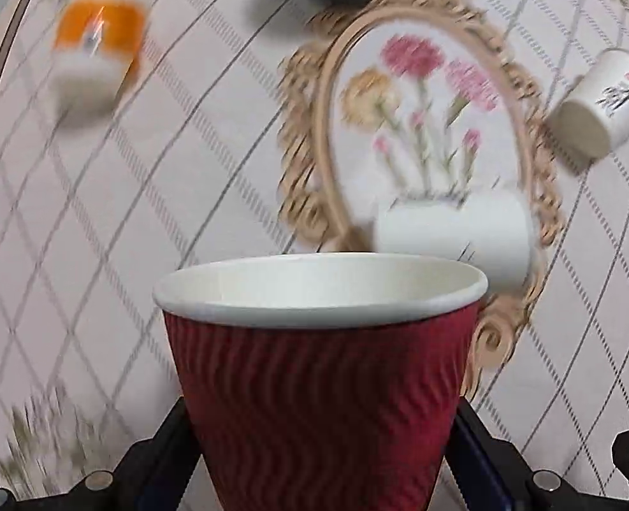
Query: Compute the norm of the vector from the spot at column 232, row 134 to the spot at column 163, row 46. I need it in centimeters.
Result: 11.4 cm
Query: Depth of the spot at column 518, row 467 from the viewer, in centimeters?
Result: 7.1 cm
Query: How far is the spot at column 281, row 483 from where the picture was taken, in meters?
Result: 0.074 m
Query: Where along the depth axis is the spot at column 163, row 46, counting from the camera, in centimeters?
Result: 27.9 cm
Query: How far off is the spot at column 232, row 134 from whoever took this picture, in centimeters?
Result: 26.9 cm
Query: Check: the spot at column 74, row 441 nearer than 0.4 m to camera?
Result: yes
